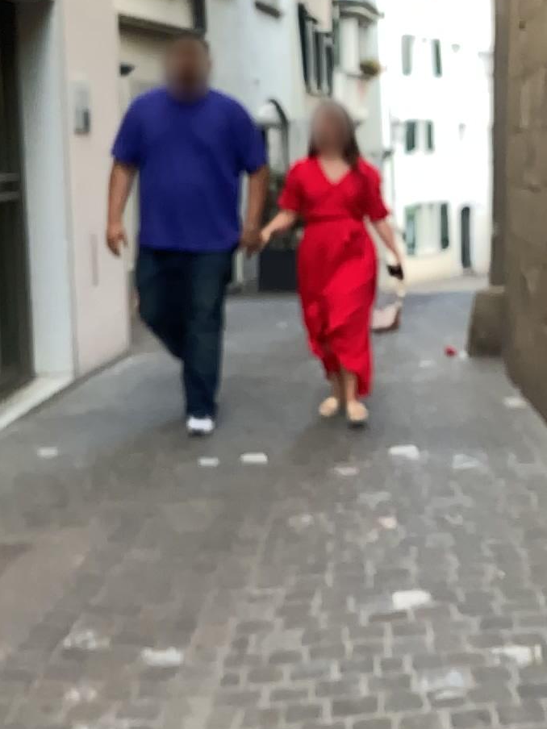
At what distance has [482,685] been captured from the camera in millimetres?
3020

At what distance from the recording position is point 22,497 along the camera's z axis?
4.86 metres

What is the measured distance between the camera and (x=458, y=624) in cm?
342

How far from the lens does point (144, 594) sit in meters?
3.82

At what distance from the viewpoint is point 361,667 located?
126 inches

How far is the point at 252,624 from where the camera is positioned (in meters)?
3.53

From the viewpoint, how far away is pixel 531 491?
4762mm

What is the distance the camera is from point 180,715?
3004 millimetres

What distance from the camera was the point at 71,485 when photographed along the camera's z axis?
5026mm
